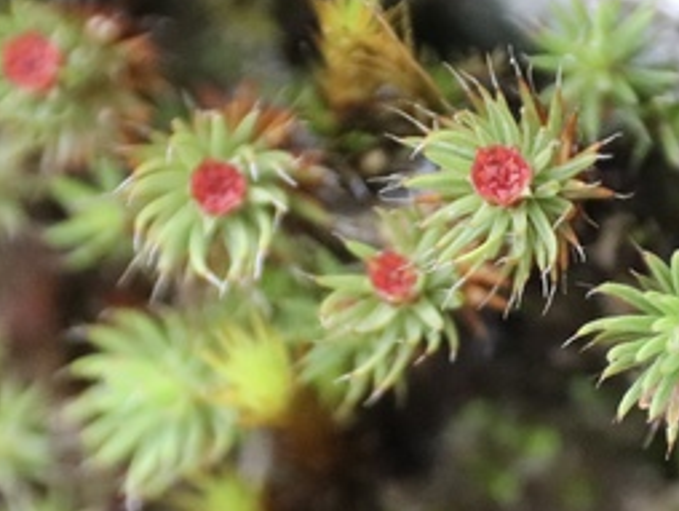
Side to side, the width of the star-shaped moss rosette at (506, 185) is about 0.4 in.
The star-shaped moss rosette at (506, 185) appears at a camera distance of 4.3 in.
